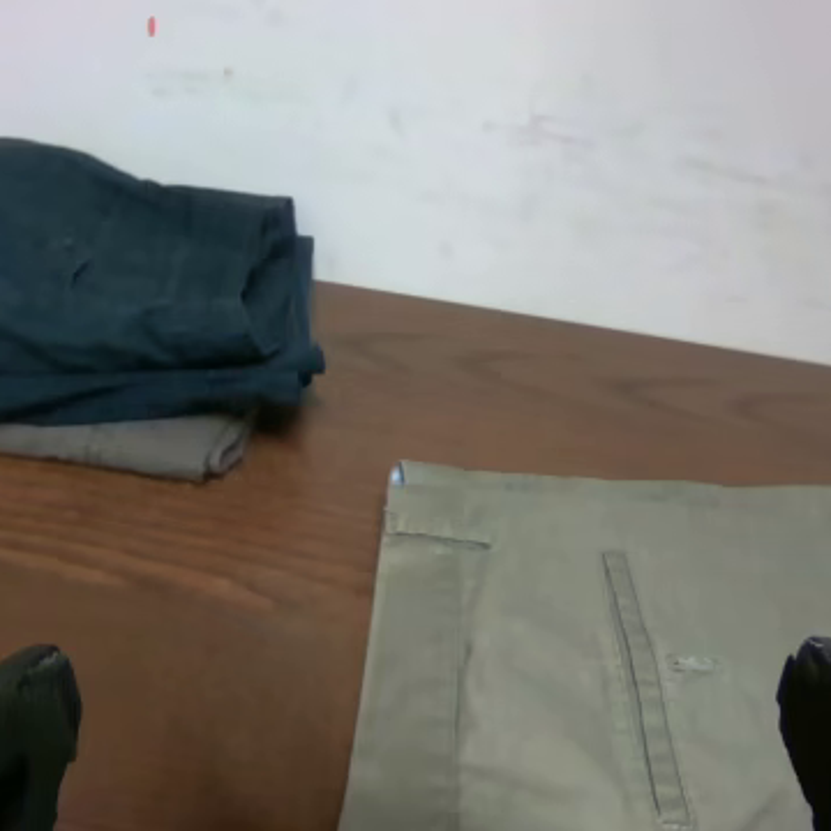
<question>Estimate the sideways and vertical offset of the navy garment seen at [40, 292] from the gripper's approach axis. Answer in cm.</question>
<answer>left: 21.9, down: 4.8</answer>
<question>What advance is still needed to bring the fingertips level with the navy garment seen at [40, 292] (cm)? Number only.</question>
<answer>33.3</answer>
